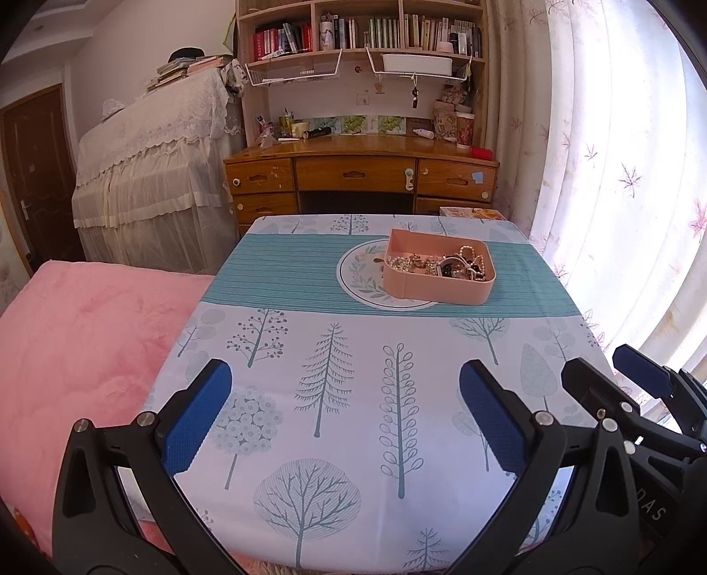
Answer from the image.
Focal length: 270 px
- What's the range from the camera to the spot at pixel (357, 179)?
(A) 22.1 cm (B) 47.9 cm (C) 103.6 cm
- (C)
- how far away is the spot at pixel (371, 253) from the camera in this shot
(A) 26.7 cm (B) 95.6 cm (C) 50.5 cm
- (C)
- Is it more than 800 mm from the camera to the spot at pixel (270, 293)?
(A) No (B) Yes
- (A)
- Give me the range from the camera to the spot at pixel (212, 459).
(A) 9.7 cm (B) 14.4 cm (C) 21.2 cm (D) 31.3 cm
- (C)
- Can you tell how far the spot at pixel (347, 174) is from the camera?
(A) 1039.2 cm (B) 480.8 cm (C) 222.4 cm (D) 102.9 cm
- (D)
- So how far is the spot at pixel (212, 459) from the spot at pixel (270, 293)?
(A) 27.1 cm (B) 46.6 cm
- (A)
